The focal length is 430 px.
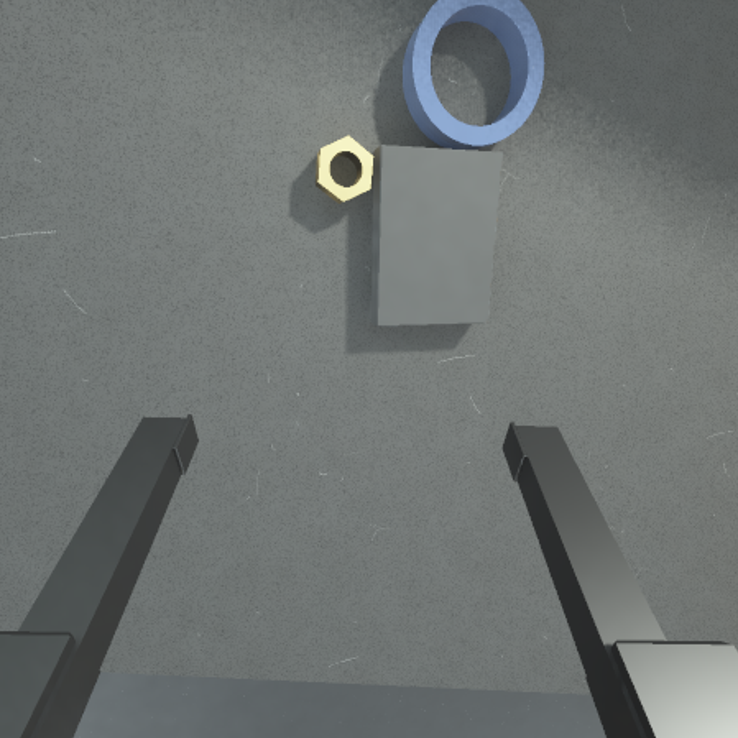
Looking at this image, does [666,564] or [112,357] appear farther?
[666,564]

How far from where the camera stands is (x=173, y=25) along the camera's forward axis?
0.274m

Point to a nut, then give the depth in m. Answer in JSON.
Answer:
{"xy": [355, 158], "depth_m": 0.311}

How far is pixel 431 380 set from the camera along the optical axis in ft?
1.284

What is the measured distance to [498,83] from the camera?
0.331m

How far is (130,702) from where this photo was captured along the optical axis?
4.245 ft

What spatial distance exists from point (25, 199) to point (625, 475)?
59.1 centimetres

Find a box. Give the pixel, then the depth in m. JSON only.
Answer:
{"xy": [433, 235], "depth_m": 0.331}

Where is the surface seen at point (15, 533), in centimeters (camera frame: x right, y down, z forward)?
(-28.2, 13.1, 34.5)

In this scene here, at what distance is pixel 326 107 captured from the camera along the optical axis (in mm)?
309

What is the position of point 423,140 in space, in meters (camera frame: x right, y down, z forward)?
(0.042, -0.178, 0.331)

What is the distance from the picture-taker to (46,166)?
0.280 m

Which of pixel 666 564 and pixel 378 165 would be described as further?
pixel 666 564

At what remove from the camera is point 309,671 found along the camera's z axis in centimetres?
45.4

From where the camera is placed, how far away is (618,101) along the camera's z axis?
1.173 feet

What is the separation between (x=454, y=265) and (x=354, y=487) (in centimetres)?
21.8

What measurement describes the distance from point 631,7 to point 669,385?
13.49 inches

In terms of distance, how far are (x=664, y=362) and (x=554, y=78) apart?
0.293 meters
